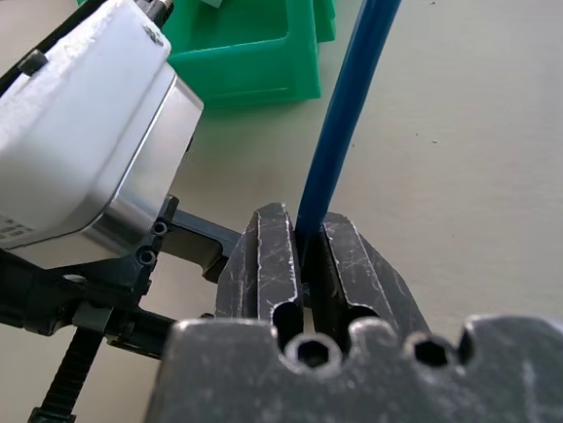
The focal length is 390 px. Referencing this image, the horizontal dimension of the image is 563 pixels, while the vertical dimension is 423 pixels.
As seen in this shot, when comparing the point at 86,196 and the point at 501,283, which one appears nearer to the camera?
the point at 86,196

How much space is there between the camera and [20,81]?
7.1cm

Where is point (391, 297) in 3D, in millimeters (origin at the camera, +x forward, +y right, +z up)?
(68, 19, -15)

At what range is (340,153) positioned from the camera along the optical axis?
0.07 meters

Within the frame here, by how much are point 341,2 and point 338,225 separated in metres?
0.20

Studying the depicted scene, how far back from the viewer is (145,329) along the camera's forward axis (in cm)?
11.5

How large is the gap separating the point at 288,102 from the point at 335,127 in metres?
0.14

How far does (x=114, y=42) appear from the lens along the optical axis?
0.210ft

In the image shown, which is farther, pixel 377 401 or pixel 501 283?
pixel 501 283

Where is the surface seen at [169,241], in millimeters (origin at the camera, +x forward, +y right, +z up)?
(132, -39, -10)

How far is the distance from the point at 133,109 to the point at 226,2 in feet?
0.73

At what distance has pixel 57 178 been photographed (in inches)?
2.40

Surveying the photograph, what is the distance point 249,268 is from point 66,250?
0.04 metres

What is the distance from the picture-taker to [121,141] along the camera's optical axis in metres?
0.07

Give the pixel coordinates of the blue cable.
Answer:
(346, 103)

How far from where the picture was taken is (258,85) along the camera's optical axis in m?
0.20

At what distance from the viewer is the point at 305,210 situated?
79mm

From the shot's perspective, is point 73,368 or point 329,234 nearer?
point 329,234
